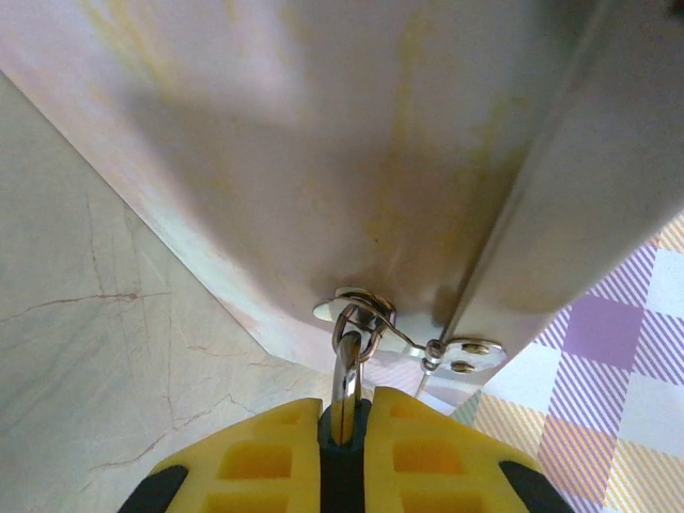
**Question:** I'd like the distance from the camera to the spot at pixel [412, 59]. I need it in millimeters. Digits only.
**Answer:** 44

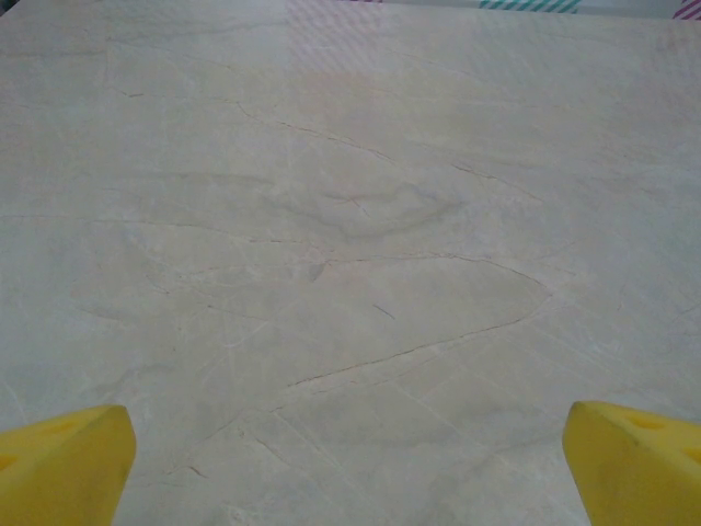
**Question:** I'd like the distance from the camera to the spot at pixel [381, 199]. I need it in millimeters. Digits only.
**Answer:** 217

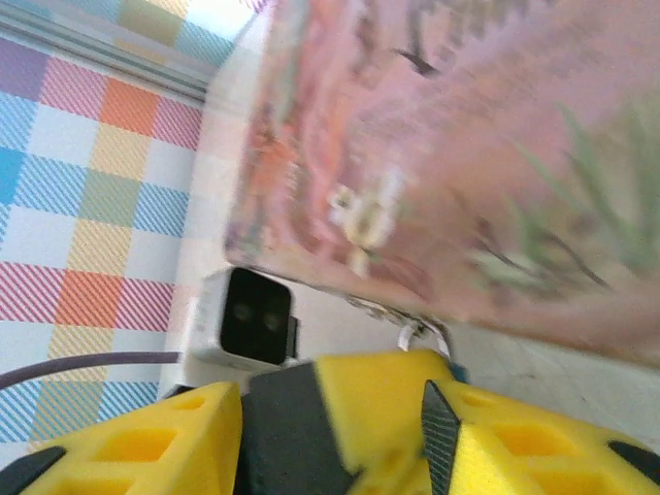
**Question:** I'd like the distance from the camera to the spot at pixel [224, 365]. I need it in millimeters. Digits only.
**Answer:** 182

